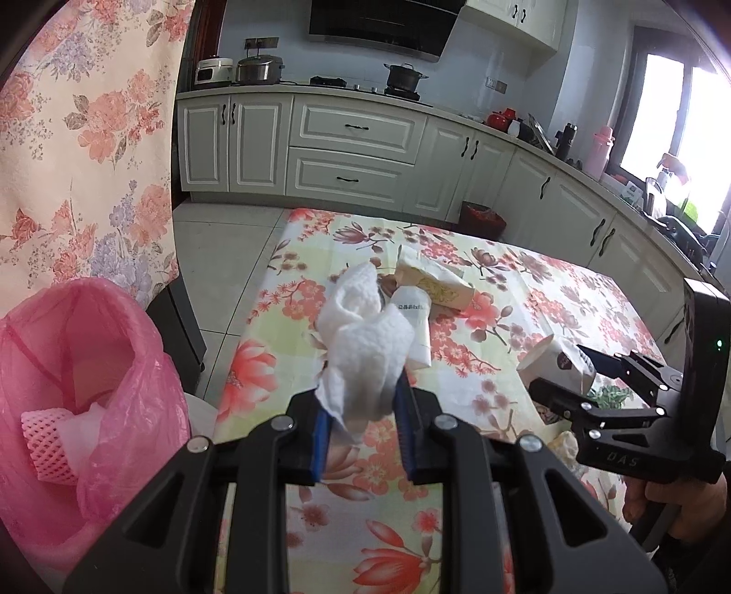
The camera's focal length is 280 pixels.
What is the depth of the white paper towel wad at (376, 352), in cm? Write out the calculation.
True size ≈ 3.2 cm
Endpoints: (327, 352), (407, 353)
Apparent size = √((407 − 327)² + (353 − 352)²) = 80 px
Distance = focal length × true size ÷ apparent size = 280 × 3.2 ÷ 80 = 11.2 cm
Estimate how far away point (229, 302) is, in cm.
107.2
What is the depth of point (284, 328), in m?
0.262
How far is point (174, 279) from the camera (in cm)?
58.0
